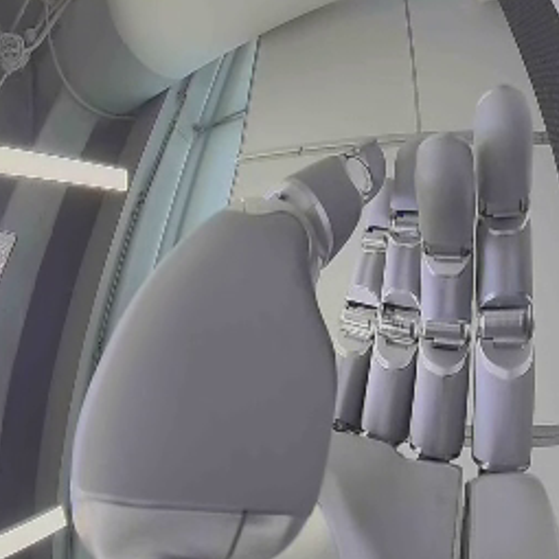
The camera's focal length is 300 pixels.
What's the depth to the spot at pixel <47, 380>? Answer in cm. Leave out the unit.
133
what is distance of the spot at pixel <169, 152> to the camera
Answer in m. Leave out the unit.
1.91
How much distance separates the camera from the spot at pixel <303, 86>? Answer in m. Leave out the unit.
1.33
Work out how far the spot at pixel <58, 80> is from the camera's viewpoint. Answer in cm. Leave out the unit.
136
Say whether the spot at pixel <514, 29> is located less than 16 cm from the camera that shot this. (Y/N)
N
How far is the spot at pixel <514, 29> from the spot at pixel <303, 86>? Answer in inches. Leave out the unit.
44
